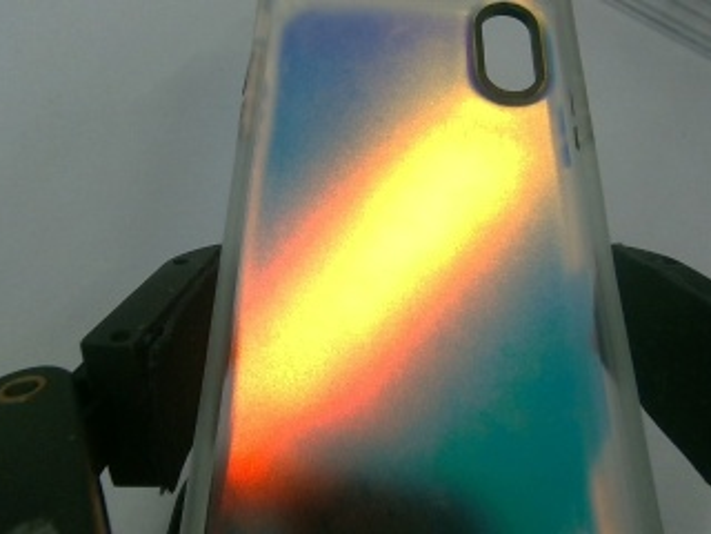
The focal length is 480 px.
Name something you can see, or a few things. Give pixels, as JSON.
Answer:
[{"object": "case", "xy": [416, 290]}]

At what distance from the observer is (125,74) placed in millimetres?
163

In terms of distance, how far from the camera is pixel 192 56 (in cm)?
16.8

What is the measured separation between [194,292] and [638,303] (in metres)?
0.080

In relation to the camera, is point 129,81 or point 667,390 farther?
point 129,81

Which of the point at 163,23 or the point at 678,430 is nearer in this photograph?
the point at 678,430

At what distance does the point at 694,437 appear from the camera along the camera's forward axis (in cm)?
7.8

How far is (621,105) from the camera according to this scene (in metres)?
0.179

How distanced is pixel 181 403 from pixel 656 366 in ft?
0.270

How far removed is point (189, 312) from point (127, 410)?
0.057 feet

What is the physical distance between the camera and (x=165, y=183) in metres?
0.151

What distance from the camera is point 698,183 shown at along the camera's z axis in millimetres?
171

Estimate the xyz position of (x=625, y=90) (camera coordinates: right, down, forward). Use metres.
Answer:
(0.104, -0.068, 0.182)

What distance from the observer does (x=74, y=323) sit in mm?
134

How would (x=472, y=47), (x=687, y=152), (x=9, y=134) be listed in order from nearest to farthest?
(x=472, y=47) < (x=9, y=134) < (x=687, y=152)

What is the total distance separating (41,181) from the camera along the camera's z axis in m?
0.147

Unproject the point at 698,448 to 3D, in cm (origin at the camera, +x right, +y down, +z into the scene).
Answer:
(5.6, 3.0, 7.7)
